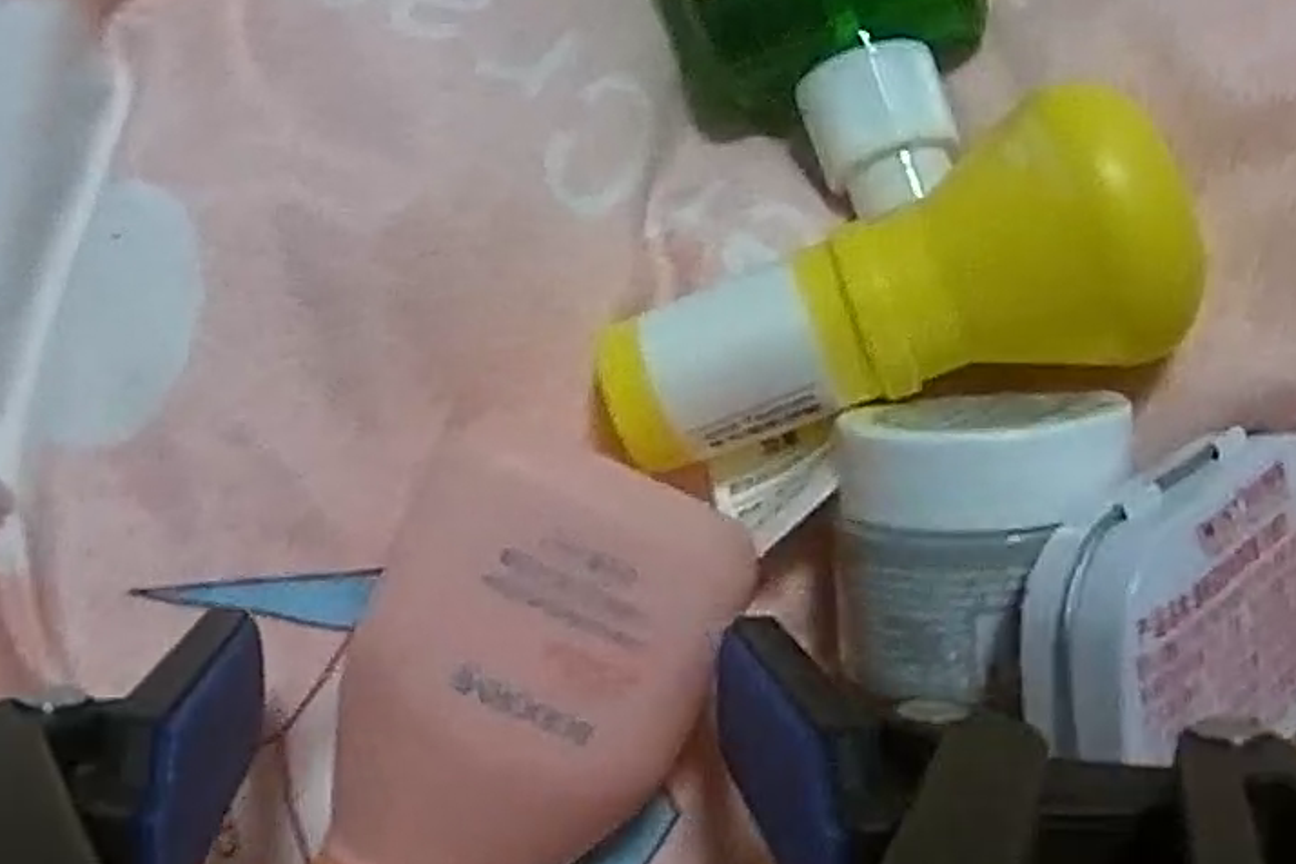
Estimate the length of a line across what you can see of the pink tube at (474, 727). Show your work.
Physical size ≈ 3.5 cm
Opposite edges: (342, 668), (644, 802)
Size in the image = √((644 − 342)² + (802 − 668)²) = 330 px
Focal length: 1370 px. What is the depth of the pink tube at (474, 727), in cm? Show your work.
Distance from the camera = focal length × physical size / size in the image = 1370 × 3.5 / 330 = 14.5 cm
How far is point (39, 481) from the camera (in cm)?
19.3
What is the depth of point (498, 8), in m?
0.204
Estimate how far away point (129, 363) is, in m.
0.192
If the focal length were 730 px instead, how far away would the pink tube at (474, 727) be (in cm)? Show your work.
Distance from the camera = focal length × physical size / size in the image = 730 × 3.5 / 330 = 7.7 cm
